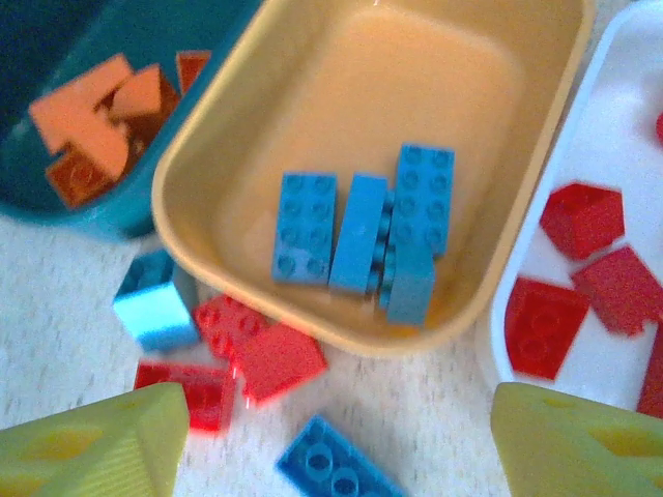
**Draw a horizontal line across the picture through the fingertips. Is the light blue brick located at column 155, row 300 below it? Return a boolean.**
false

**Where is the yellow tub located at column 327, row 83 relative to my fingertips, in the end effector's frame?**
left 0.6 centimetres, up 5.4 centimetres and forward 22.6 centimetres

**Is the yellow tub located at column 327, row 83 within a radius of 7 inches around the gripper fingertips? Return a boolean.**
false

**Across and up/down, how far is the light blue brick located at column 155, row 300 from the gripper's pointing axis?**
left 9.1 centimetres and down 4.0 centimetres

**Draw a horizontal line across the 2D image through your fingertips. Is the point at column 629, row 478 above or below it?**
below

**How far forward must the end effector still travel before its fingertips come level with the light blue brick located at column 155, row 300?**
10.4 centimetres

